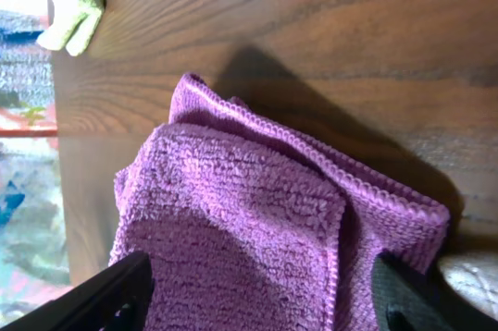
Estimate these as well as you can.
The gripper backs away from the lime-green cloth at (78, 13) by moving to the right.
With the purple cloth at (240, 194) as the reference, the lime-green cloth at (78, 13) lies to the left in the picture.
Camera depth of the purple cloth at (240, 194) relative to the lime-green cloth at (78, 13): closer.
